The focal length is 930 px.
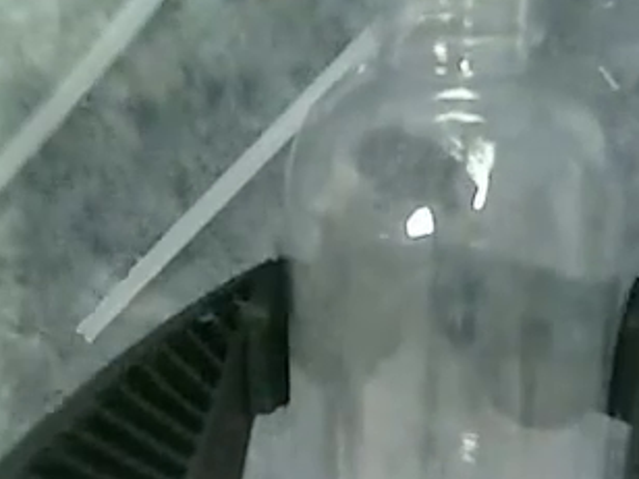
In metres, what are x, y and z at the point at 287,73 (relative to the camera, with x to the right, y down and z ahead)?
(-0.005, -0.023, 0.130)

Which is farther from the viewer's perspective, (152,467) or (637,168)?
(637,168)

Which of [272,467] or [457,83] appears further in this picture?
[272,467]

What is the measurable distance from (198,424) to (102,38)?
2.21 inches

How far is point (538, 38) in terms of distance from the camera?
0.126 meters

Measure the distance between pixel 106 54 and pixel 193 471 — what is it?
6.1 centimetres

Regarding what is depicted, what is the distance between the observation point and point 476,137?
0.113 metres

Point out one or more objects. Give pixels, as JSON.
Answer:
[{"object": "clear bottle", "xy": [455, 150]}]

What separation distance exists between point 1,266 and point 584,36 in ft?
0.304

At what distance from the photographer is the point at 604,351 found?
0.401ft

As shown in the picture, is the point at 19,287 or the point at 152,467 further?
the point at 19,287

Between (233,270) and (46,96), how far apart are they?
0.122ft

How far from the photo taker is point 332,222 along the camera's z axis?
4.83 inches

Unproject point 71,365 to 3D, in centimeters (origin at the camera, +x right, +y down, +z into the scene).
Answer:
(-3.9, 2.0, 15.4)

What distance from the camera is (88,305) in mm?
149

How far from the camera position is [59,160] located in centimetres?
13.8

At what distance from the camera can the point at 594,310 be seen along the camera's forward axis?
0.395ft

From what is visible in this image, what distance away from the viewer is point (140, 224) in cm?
14.2
